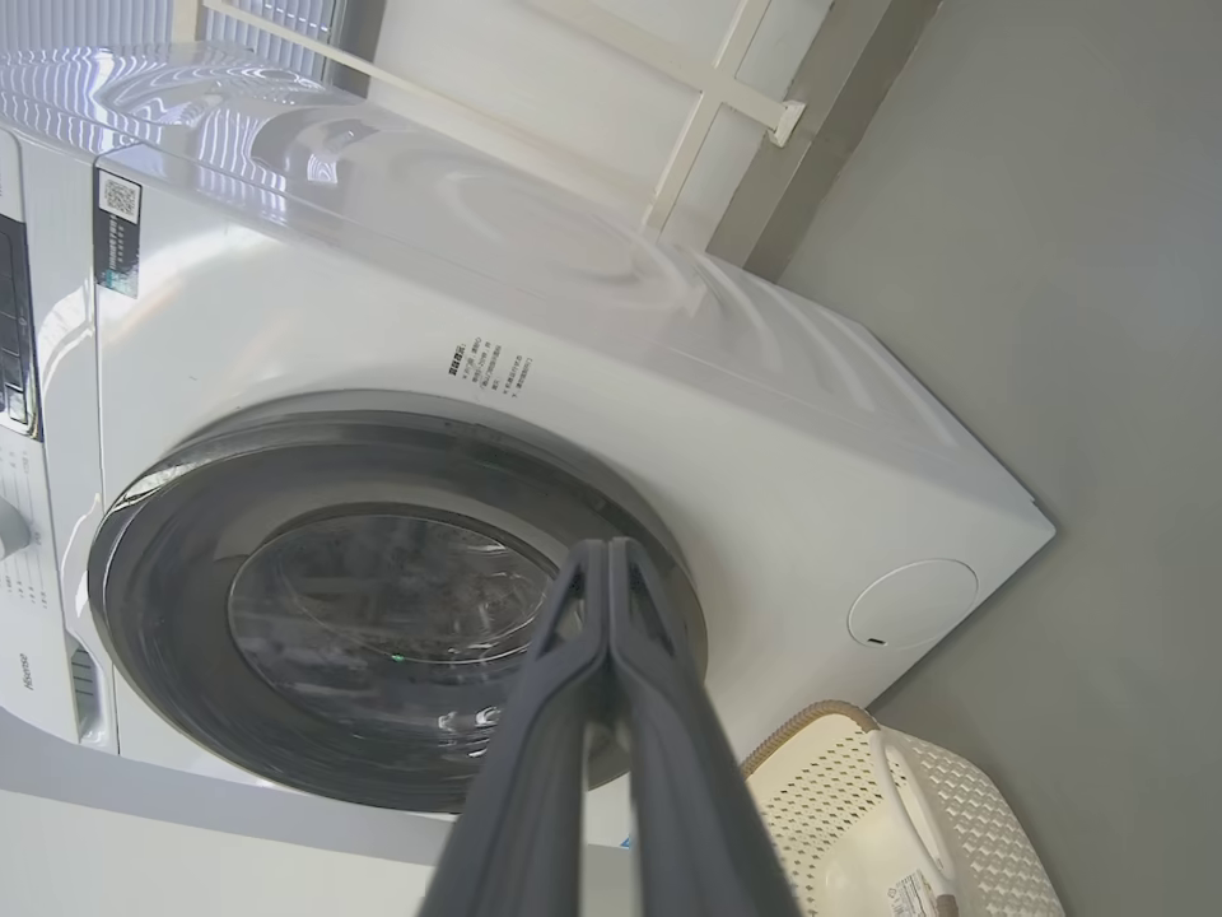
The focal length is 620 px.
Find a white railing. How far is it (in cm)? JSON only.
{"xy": [704, 74], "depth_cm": 89.8}
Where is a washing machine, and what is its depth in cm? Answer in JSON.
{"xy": [325, 373], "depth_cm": 36.2}
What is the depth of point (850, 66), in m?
0.836
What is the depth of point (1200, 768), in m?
0.331
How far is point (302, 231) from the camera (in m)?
0.324
